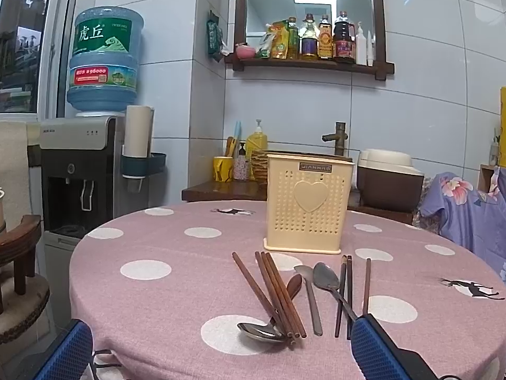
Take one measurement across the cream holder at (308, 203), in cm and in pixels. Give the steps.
Physical size ≈ 13.3 cm
Edge pixels: (267, 200), (347, 205)
Size in pixels = √((347 - 267)² + (205 - 200)²) = 80 px
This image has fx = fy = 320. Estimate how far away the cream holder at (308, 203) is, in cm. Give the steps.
Depth = focal length · physical size / size in pixels = 320 · 13.3 / 80 = 53.2 cm
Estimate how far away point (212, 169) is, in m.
1.40
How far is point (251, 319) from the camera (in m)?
0.32
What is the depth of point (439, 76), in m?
1.12
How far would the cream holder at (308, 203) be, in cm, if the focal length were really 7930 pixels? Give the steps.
Depth = focal length · physical size / size in pixels = 7930 · 13.3 / 80 = 1318.4 cm
